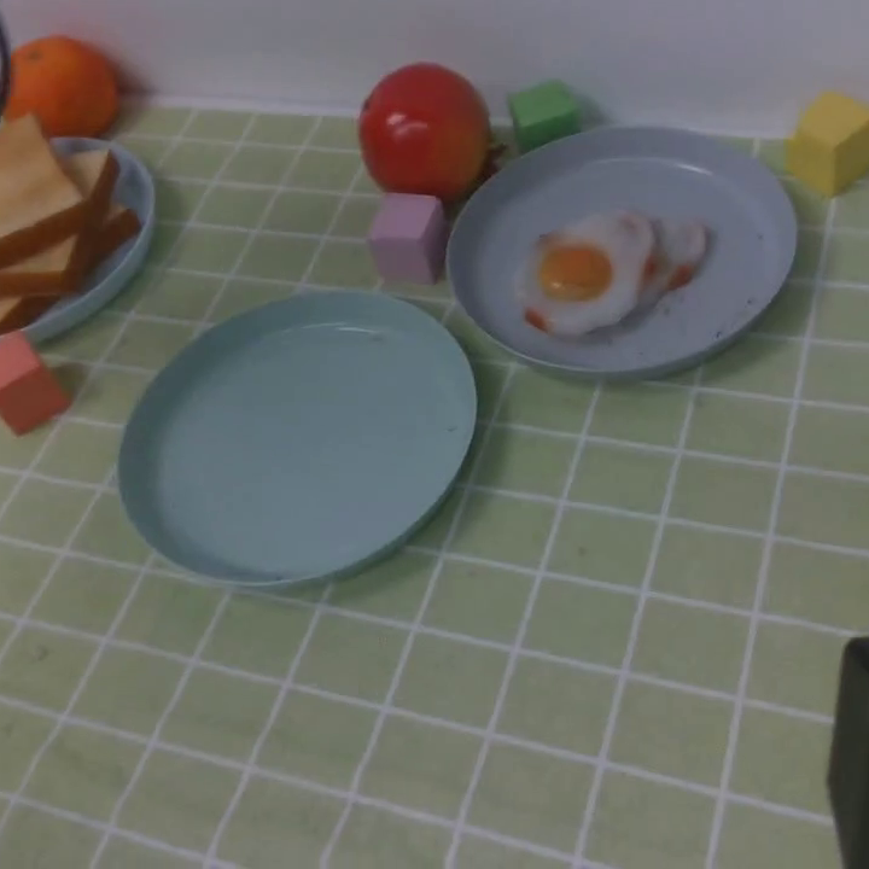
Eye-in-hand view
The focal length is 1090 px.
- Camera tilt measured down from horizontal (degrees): 50
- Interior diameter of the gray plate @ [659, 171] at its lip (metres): 0.17
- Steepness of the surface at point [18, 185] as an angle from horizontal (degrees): 2
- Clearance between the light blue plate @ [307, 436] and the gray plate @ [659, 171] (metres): 0.02
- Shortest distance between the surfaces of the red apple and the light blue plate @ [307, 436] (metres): 0.06
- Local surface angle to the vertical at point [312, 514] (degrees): 89
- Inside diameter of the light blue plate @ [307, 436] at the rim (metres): 0.17
